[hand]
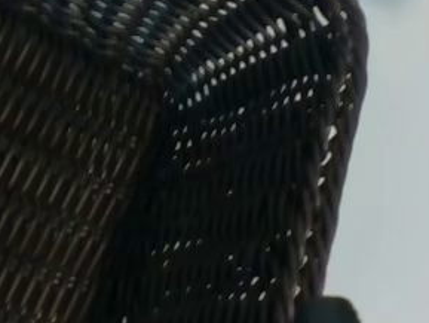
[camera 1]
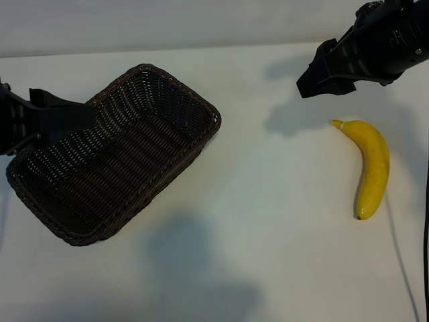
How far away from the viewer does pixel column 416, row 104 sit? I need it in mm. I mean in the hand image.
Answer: 424 mm
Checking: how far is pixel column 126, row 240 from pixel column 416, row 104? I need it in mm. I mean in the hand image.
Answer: 190 mm
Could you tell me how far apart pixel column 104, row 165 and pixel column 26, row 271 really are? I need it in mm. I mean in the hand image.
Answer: 55 mm
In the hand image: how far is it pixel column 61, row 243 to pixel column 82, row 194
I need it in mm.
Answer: 22 mm
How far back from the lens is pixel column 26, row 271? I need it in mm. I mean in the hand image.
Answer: 304 mm
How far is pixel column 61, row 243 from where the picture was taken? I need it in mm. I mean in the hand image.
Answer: 314 mm
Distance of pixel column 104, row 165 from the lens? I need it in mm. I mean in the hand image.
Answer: 331 mm
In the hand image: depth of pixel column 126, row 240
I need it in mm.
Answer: 323 mm
